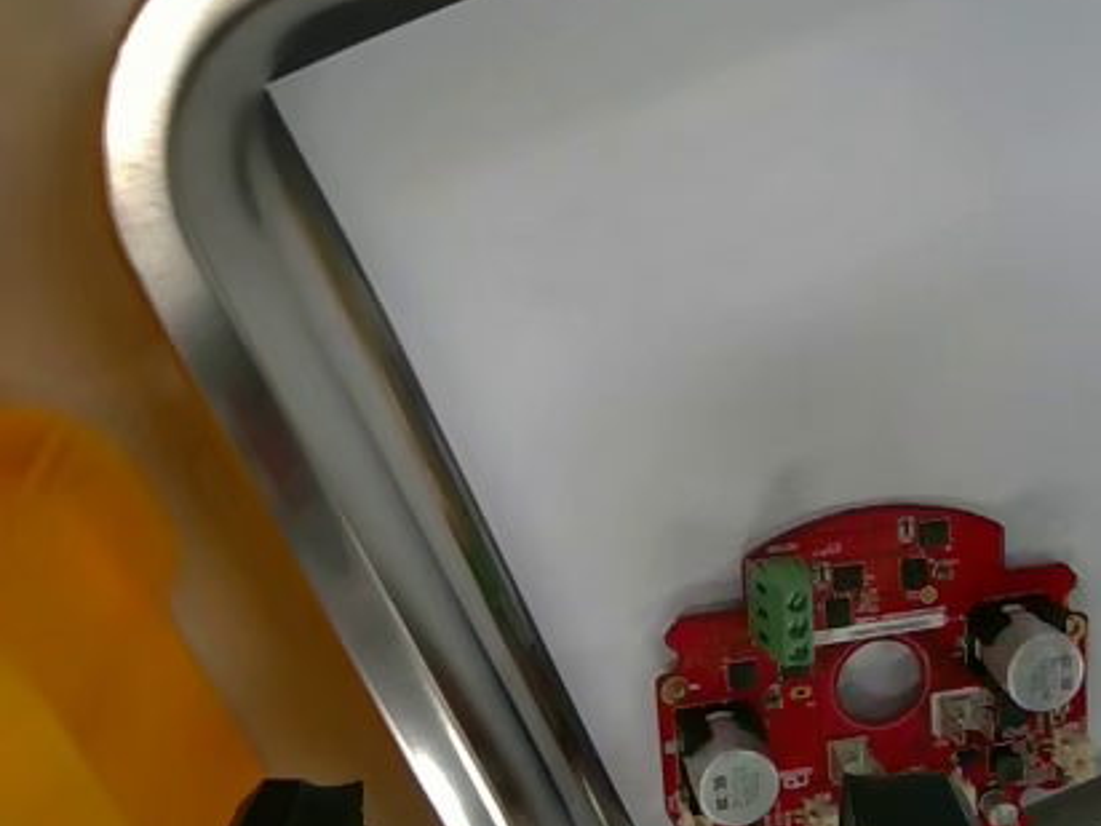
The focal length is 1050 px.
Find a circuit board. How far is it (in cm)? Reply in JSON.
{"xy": [875, 640], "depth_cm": 21.0}
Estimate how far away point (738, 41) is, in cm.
17.3
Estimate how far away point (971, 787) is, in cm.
21.7
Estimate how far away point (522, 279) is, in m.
0.18
